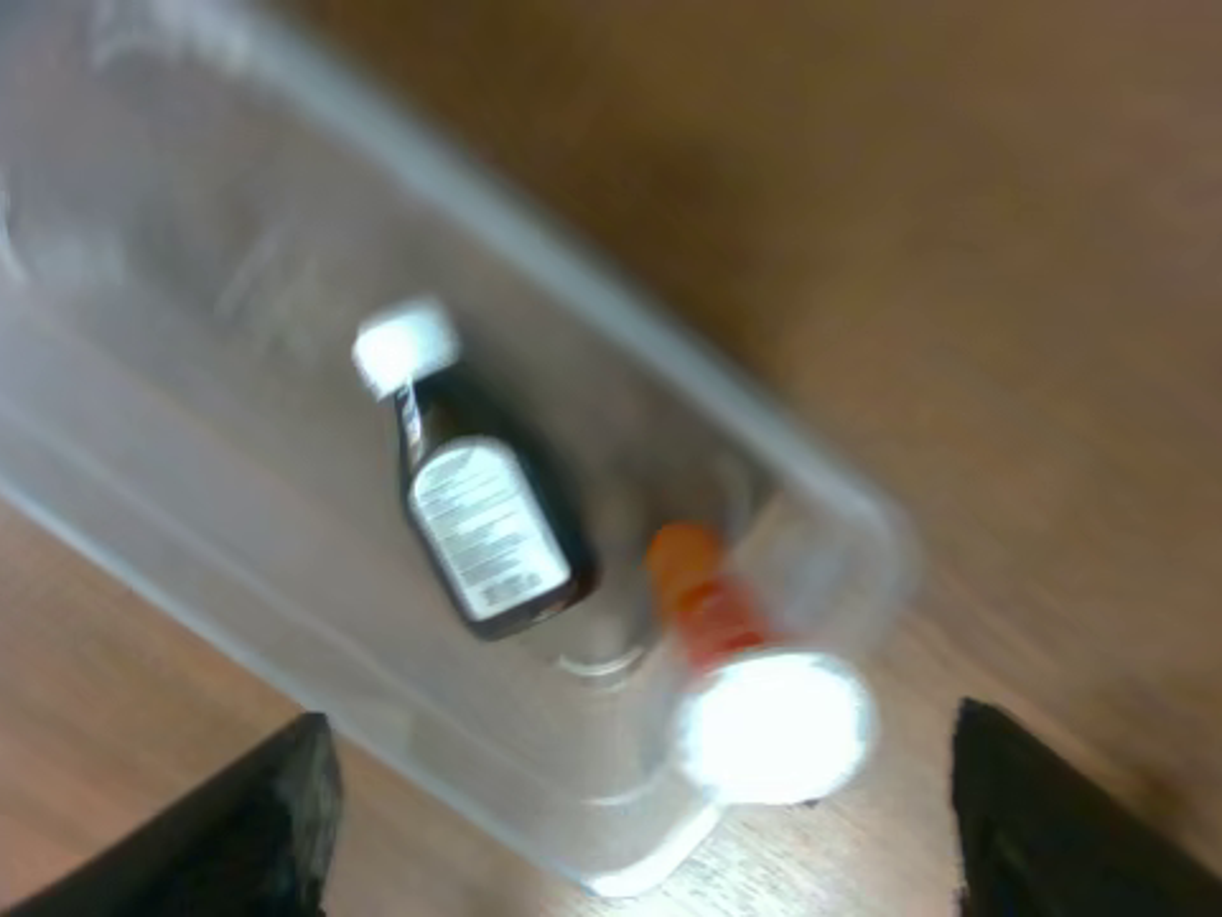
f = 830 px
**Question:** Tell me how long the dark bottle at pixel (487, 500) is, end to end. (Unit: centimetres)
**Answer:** 11.1 centimeters

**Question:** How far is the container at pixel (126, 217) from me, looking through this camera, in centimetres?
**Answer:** 28.9 centimeters

